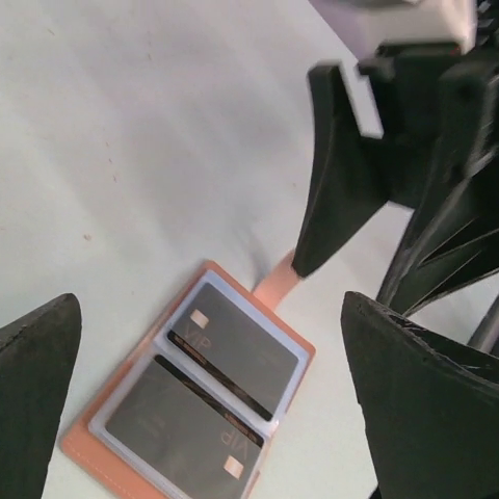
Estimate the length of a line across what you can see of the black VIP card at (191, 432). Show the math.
True size ≈ 5.1 cm
Opposite edges: (160, 473), (217, 401)
Size in pixels = √((217 − 160)² + (473 − 401)²) = 92 px
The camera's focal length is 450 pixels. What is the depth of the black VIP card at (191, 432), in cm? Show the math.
Depth = focal length × true size / size in pixels = 450 × 5.1 / 92 = 24.9 cm
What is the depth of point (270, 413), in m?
0.282
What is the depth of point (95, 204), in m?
0.307
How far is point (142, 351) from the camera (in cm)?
27.0
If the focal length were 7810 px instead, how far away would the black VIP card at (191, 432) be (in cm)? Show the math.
Depth = focal length × true size / size in pixels = 7810 × 5.1 / 92 = 432.9 cm
